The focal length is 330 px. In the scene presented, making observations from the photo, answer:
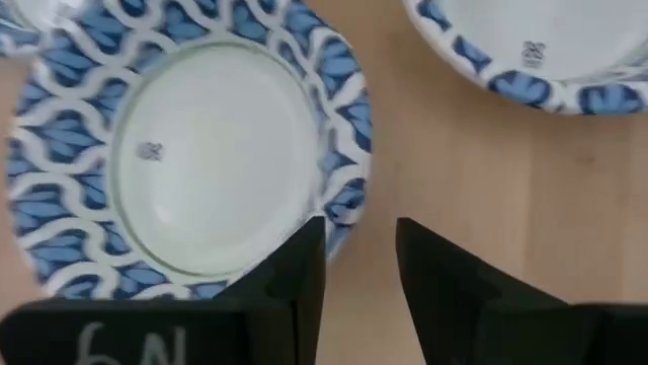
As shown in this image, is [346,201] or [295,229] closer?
[346,201]

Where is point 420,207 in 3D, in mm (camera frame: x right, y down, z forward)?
(58, 16, 194)

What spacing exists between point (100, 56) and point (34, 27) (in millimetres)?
113

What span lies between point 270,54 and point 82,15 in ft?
0.310

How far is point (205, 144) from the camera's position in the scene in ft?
0.665

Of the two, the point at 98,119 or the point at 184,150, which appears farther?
the point at 184,150

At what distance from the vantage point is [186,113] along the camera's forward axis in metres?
0.197

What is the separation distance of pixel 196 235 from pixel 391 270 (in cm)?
11.8

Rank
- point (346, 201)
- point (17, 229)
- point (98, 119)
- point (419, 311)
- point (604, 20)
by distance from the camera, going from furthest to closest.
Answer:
point (604, 20), point (98, 119), point (17, 229), point (346, 201), point (419, 311)

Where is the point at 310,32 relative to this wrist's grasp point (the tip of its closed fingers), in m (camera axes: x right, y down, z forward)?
(-0.017, -0.087, 0.042)

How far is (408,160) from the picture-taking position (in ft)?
0.651

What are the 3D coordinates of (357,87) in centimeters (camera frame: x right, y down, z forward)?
(1.5, -3.9, 13.8)

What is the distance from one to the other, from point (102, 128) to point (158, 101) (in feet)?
0.106

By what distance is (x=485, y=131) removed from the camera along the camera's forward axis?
0.644 ft

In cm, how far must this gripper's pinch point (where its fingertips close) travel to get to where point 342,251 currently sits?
8.9

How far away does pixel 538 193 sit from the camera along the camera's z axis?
18.8 cm

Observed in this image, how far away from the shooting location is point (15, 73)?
9.21 inches

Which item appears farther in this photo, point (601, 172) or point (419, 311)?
point (601, 172)

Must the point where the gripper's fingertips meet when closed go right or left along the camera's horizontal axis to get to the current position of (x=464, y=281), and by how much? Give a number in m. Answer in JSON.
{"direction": "right", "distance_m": 0.018}

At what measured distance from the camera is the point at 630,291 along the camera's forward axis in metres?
0.176

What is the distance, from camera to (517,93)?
0.157 m

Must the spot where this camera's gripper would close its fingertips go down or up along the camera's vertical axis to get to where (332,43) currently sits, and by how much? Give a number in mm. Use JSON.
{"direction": "up", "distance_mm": 80}

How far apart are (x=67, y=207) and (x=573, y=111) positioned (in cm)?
25.5

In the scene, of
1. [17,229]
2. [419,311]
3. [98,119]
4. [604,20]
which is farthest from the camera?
[604,20]

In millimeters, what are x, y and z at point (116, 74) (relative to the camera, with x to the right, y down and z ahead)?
(-113, -58, 176)

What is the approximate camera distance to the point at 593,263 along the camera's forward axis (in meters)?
0.180

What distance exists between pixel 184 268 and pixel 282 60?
0.421 feet
